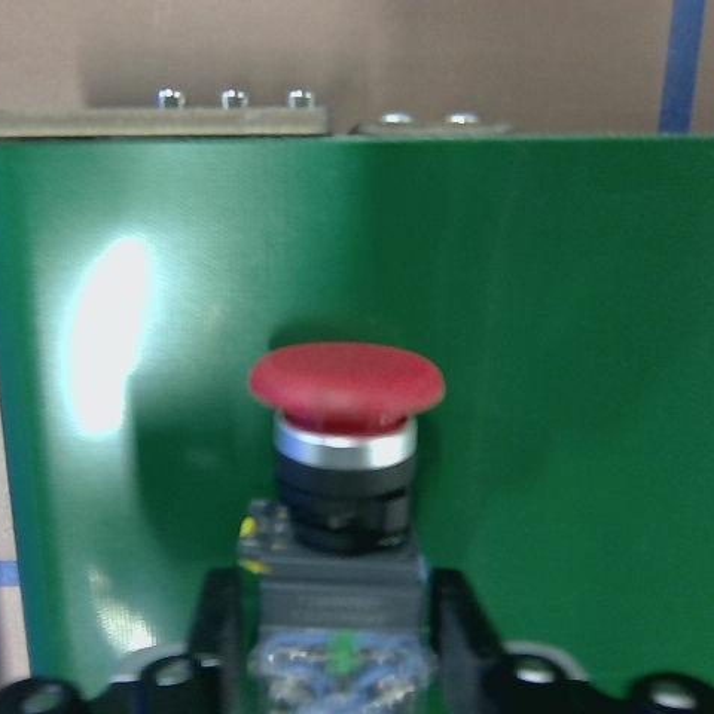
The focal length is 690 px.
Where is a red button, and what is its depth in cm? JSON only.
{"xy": [332, 387], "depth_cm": 14.4}
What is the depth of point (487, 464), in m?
0.17
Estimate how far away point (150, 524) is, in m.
0.17
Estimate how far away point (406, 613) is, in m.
0.14
